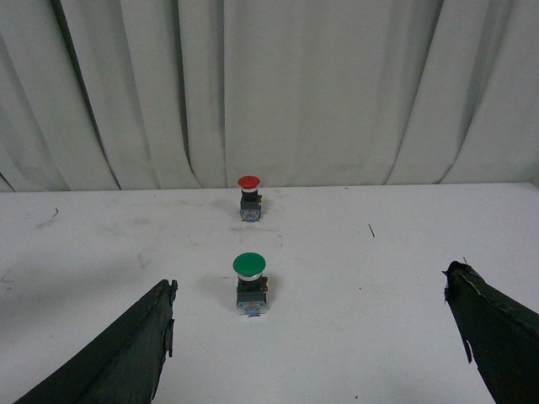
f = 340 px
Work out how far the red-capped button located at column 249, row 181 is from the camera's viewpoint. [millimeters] 579
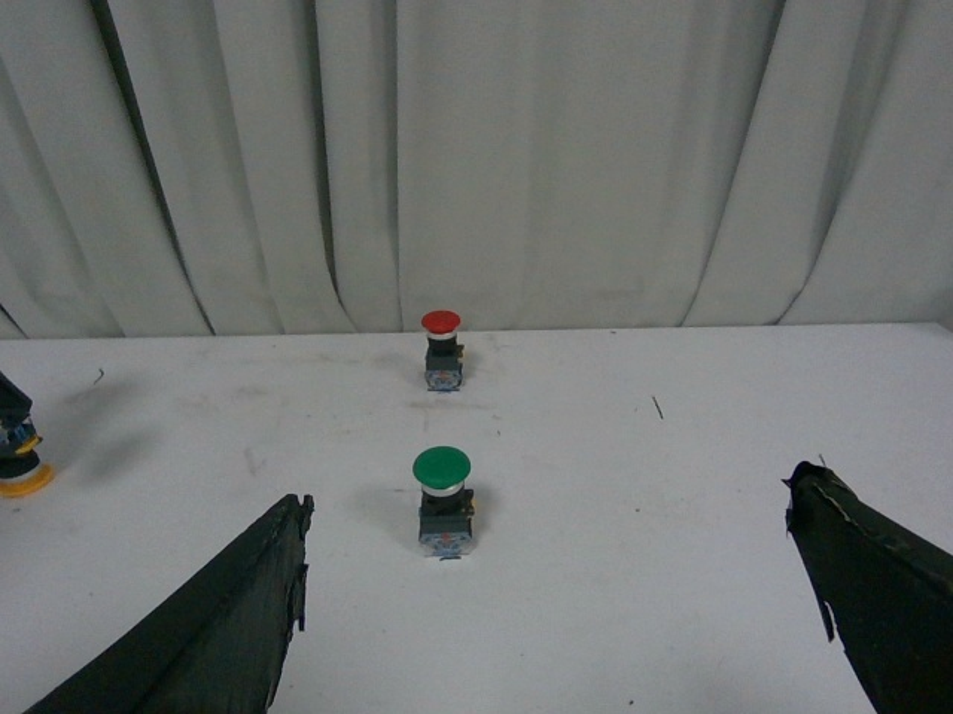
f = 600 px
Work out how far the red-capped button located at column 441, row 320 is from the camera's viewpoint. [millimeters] 579
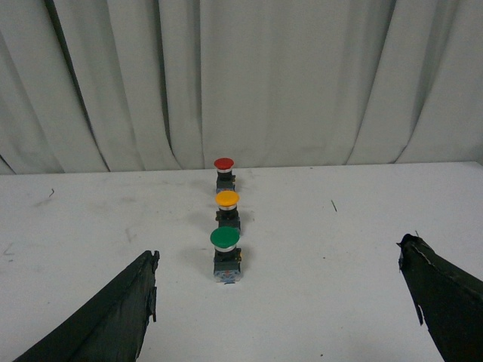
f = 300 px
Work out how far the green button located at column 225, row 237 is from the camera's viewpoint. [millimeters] 395
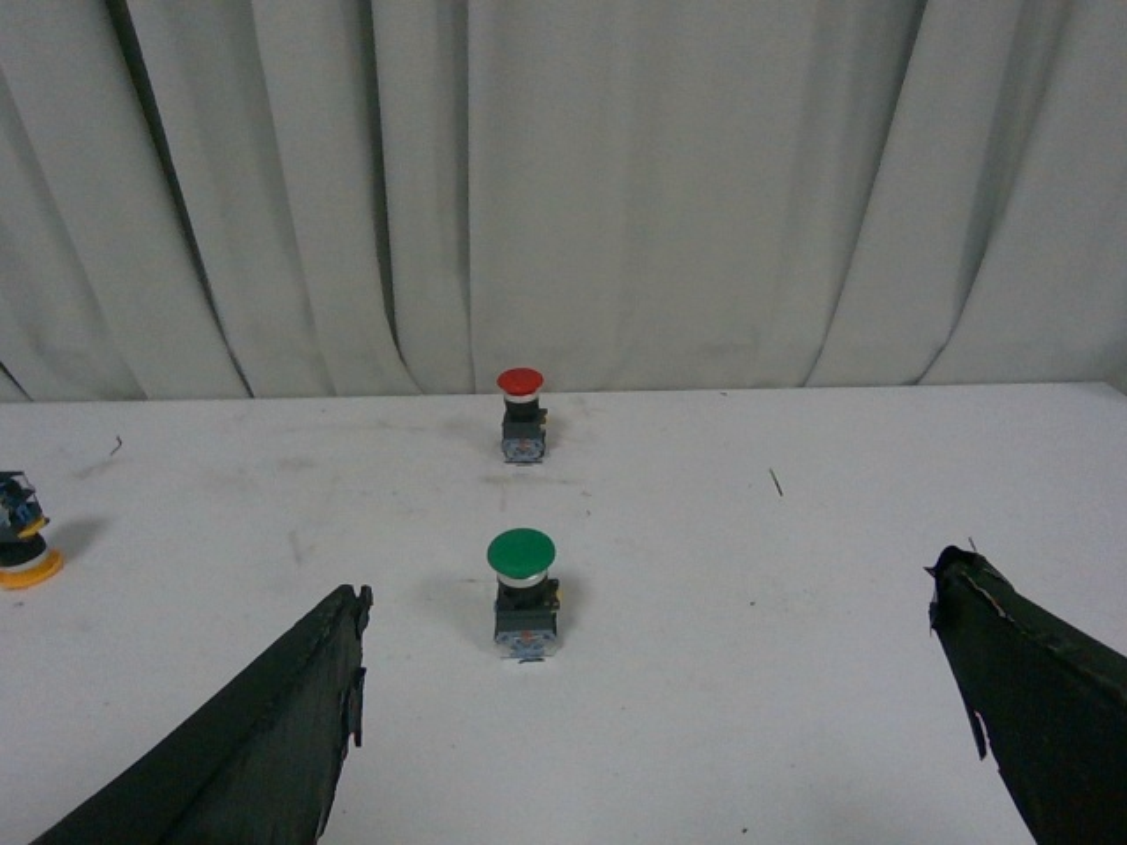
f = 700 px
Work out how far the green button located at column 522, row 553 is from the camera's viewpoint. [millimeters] 394
